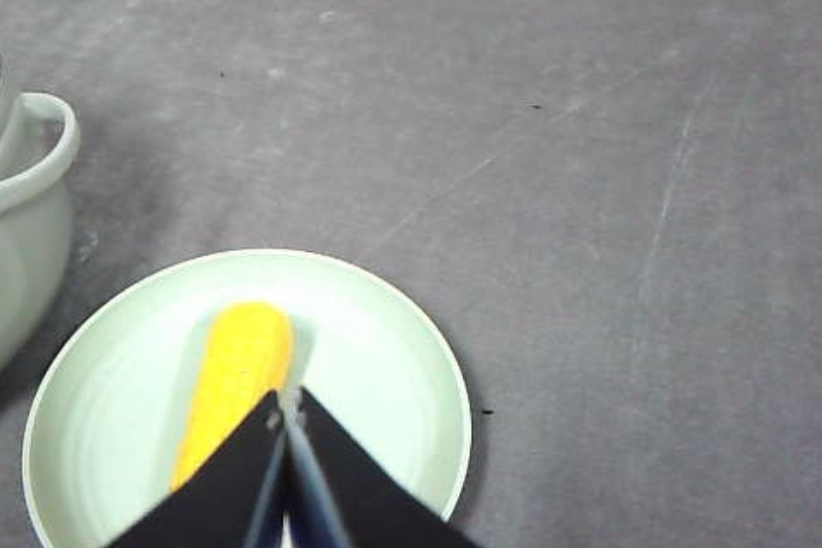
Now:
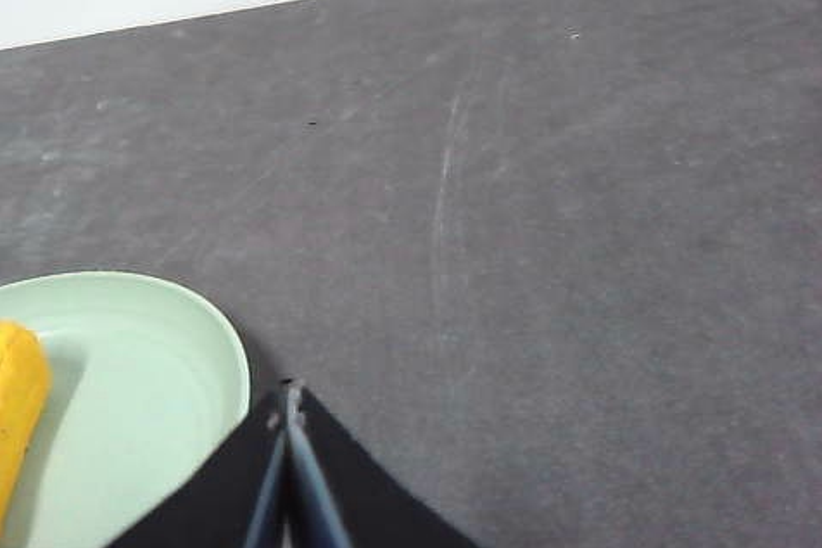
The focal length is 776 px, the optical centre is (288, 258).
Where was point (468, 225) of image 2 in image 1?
[676, 289]
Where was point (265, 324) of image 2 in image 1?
[472, 343]
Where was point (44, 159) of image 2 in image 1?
[270, 76]
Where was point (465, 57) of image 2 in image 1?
[707, 63]
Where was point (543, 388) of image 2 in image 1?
[713, 491]
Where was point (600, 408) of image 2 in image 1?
[757, 527]
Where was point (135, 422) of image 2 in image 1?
[359, 415]
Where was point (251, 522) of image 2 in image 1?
on the gripper
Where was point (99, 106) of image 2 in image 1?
[323, 17]
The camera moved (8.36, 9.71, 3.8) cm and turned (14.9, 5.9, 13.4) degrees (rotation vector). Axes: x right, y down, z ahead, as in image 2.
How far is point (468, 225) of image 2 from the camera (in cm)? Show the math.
Same point in image 1: (676, 289)
Lens distortion: small
Corrected for the turn = (676, 289) rotated by (-14.9, -5.9, -13.4) degrees = (611, 408)
Disparity in y = 408 − 225 = 183 px
Pixels from centre = 408 − 258 = 150 px
Depth = (focal length × move down − pixels from centre × move ahead) ÷ disparity = (776 × 9.71 − 150 × 3.8) ÷ 183 = (7534.96 − 570) ÷ 183 = 6964.96 ÷ 183 = 38.1 cm
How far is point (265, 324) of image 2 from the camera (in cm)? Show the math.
Same point in image 1: (472, 343)
Lens distortion: small
Corrected for the turn = (472, 343) rotated by (-14.9, -5.9, -13.4) degrees = (437, 514)
Disparity in y = 514 − 324 = 190 px
Pixels from centre = 514 − 258 = 256 px
Depth = (focal length × move down − pixels from centre × move ahead) ÷ disparity = (776 × 9.71 − 256 × 3.8) ÷ 190 = (7534.96 − 972.8) ÷ 190 = 6562.16 ÷ 190 = 34.5 cm
